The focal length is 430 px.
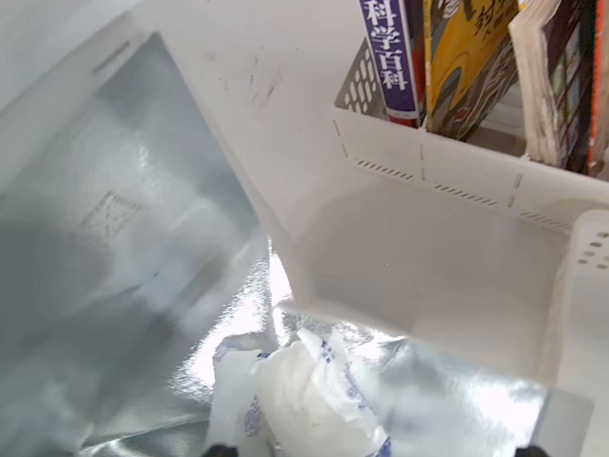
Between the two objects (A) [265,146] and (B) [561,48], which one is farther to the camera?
(A) [265,146]

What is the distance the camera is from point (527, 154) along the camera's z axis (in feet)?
0.96

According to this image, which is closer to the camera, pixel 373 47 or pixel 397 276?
pixel 373 47

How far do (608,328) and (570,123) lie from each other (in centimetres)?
15.7

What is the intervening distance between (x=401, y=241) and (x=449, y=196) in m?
0.06

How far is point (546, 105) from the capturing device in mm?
245

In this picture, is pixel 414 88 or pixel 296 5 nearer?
pixel 414 88

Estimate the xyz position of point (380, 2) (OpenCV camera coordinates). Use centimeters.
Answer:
(4.9, -13.0, 25.8)

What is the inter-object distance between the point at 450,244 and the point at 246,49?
33.3 cm

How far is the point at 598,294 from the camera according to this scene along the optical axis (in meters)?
0.32

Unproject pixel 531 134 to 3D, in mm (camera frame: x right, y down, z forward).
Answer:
(159, -61, 275)

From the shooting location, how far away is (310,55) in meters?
0.50

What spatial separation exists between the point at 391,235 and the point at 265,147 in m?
0.17

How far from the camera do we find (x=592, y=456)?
0.29 metres

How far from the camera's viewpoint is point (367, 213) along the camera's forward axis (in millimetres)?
406

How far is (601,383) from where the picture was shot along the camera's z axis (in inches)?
11.78

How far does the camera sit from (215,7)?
1.867 feet
